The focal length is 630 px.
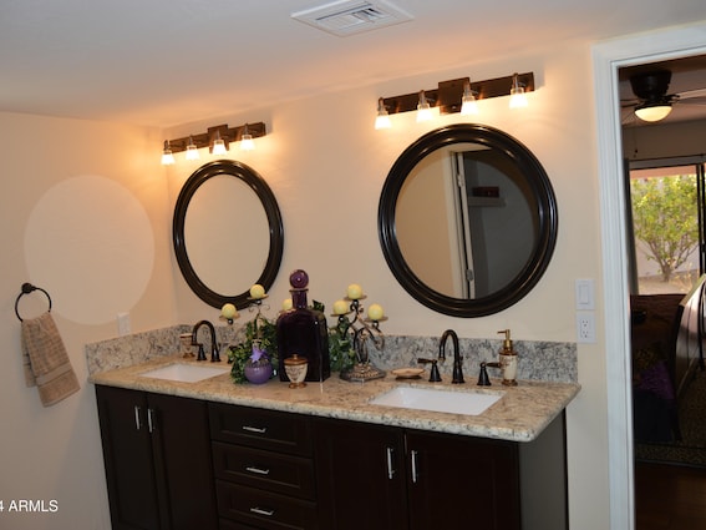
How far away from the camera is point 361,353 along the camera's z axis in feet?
9.23

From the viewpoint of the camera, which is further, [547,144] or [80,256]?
[80,256]

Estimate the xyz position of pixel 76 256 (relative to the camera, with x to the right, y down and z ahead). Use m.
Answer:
(-1.40, -0.04, 3.24)

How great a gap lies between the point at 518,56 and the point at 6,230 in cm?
239

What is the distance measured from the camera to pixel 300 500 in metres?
2.53

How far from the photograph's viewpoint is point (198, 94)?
2878 mm

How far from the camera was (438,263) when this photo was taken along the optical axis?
282 centimetres

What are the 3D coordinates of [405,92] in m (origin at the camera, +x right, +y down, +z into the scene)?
(0.23, -0.77, 2.81)

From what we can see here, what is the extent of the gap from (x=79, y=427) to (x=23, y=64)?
1.83m

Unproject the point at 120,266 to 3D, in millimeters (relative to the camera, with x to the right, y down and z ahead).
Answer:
(-1260, 6, 3444)

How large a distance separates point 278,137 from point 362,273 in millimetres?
836

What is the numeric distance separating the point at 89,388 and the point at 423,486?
1.94 meters

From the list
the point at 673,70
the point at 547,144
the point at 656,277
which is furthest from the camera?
the point at 656,277

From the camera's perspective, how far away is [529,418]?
82.6 inches

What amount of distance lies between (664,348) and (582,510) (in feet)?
6.48

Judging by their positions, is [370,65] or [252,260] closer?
[370,65]

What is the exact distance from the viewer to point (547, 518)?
2274mm

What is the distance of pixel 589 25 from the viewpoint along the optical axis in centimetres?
218

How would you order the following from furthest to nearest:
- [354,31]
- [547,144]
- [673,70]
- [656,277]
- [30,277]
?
1. [656,277]
2. [673,70]
3. [30,277]
4. [547,144]
5. [354,31]

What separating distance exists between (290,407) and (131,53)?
55.8 inches

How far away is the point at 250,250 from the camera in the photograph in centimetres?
338

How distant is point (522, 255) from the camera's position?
2.61 meters
